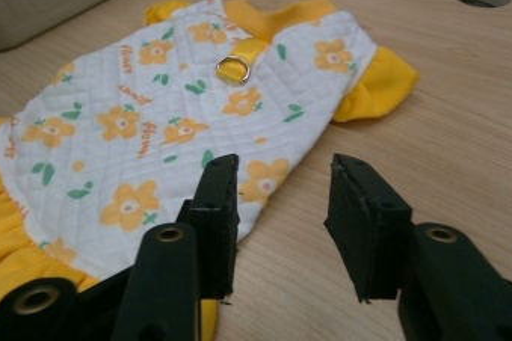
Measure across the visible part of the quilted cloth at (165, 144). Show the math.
Physical span ~ 24.0 cm
Endpoints: (23, 213), (374, 44)
Apparent span = sqrt((374 - 23)**2 + (213 - 44)**2) = 390 px
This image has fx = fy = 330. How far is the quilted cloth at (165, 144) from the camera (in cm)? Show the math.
Depth = focal length * physical span / apparent span = 330 * 24.0 / 390 = 20.3 cm
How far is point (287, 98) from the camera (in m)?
0.21
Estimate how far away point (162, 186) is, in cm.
17.6
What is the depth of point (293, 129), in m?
0.19
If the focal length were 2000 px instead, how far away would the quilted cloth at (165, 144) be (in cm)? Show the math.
Depth = focal length * physical span / apparent span = 2000 * 24.0 / 390 = 123.1 cm
